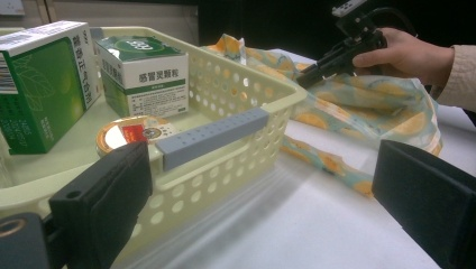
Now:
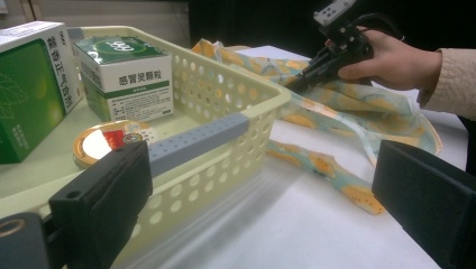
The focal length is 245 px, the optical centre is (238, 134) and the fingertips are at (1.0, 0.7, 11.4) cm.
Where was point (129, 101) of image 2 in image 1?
[147, 98]
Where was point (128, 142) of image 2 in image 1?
[148, 136]
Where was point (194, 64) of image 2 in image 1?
[211, 63]
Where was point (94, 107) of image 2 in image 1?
[113, 103]
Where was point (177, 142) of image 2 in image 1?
[195, 135]
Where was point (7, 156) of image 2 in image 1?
[35, 146]
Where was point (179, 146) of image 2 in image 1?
[196, 139]
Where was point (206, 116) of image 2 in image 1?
[220, 113]
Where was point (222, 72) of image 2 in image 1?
[238, 71]
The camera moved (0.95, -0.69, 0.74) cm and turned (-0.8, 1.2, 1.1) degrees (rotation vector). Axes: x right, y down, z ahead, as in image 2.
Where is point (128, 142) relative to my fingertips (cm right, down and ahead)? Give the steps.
Match in image 1: (148, 136)
Lens distortion: small
Without the rotation = (148, 136) rotated by (0.8, -1.2, -1.1) degrees = (142, 134)
Disparity in x = 142 - 128 = 14 px
Pixels from centre = 142 - 238 = -96 px
Depth = (focal length * move right - pixels from centre * move ahead) / disparity = (245 * 0.95 - (-96) * 0.74) / 14 = (232.75 - (-71.04)) / 14 = 303.79 / 14 = 21.7 cm
Right of the camera = (x - centre x) * depth / focal length = (128 - 238) * 21.7 / 245 = -9.7 cm
Down from the camera = (y - centre y) * depth / focal length = (142 - 134) * 21.7 / 245 = 0.7 cm
From the fingertips = (right, down, depth) - fingertips = (-9.7, 0.7, 21.7) - (1.0, 0.7, 11.4) = (-10.7, 0.0, 10.3) cm
Between the fingers? no
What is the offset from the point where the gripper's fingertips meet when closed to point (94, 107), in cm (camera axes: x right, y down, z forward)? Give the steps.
Match in image 1: (113, 103)
Lens distortion: small
Without the rotation = (113, 103) rotated by (0.8, -1.2, -1.1) degrees = (106, 102)
Disparity in x = 106 - 94 = 12 px
Pixels from centre = 106 - 238 = -132 px
Depth = (focal length * move right - pixels from centre * move ahead) / disparity = (245 * 0.95 - (-132) * 0.74) / 12 = (232.75 - (-97.68)) / 12 = 330.43 / 12 = 27.5 cm
Right of the camera: about -16.2 cm
Down from the camera: about -3.2 cm
From the fingertips = (right, down, depth) - fingertips = (-16.2, -3.2, 27.5) - (1.0, 0.7, 11.4) = (-17.2, -3.9, 16.1) cm
Between the fingers? no
